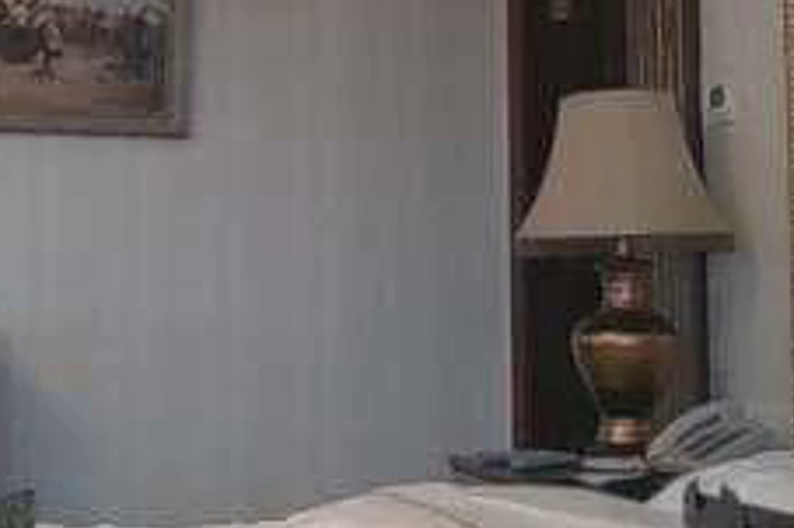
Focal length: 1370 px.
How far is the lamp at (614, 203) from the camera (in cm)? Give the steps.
Real size ≈ 57.5 cm
Opposite edges: (579, 96), (669, 372)
Size in the image = √((669 - 579)² + (372 - 96)²) = 290 px
Distance = focal length · real size / size in the image = 1370 · 57.5 / 290 = 271.6 cm
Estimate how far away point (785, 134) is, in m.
2.584
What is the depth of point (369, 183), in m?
4.015
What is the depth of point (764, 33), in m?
2.682
